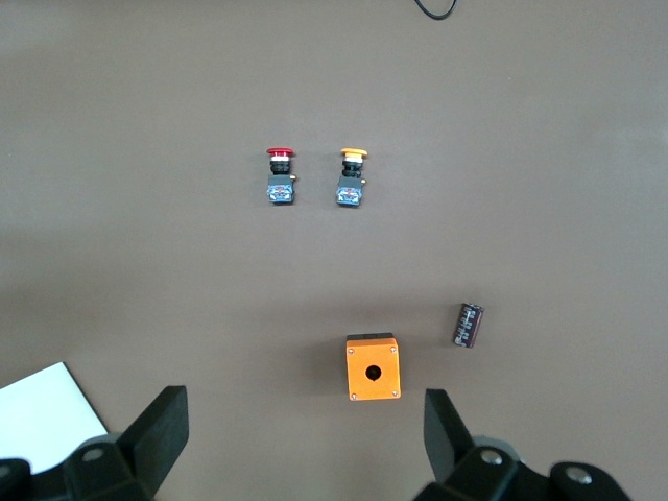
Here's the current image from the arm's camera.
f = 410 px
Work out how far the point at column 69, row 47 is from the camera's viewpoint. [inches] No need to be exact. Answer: 24 inches
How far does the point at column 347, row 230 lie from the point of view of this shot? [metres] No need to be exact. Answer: 0.61 metres
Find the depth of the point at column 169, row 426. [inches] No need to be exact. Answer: 5 inches
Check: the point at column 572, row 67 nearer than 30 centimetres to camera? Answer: no
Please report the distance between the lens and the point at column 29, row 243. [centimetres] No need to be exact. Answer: 63 centimetres
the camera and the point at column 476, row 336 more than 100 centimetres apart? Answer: no
